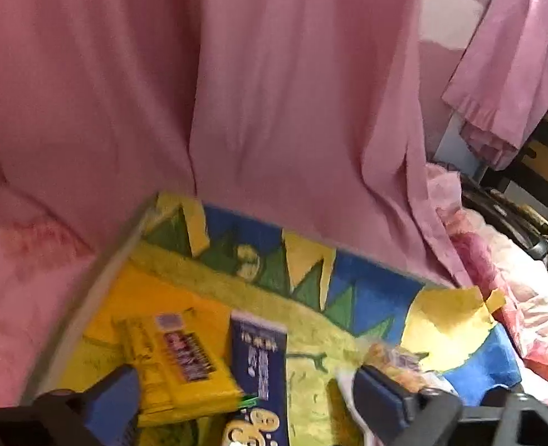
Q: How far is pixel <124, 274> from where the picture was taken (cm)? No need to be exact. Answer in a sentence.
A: From where the picture was taken, pixel <124, 274> is about 29 cm away.
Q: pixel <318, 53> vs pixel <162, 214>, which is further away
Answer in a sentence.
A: Between pixel <318, 53> and pixel <162, 214>, the one lying at greater depth is pixel <318, 53>.
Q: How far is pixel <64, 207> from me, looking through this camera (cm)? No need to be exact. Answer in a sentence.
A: Pixel <64, 207> lies at roughly 33 cm from the camera.
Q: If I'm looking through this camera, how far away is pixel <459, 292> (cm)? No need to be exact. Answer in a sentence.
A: The z-distance from the camera to pixel <459, 292> is 39 cm.
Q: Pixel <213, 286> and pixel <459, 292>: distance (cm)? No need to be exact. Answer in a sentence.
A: The distance of pixel <213, 286> from pixel <459, 292> is about 25 cm.
